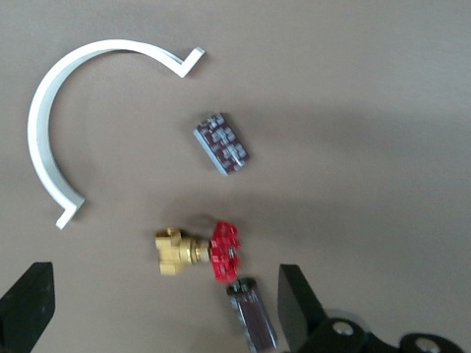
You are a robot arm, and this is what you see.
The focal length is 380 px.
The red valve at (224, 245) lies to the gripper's right.
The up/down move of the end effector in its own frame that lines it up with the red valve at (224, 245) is 37 mm down.
